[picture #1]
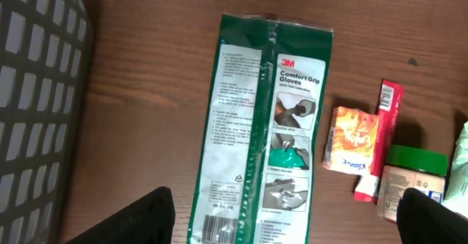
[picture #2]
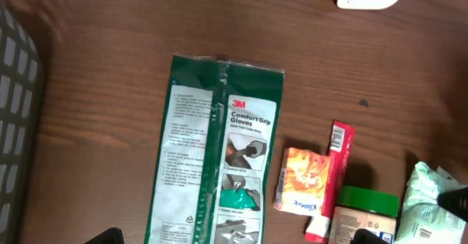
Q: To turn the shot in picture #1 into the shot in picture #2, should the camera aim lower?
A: no
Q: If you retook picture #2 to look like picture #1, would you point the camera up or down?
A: down
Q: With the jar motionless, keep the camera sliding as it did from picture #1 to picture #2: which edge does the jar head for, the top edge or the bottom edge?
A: the bottom edge
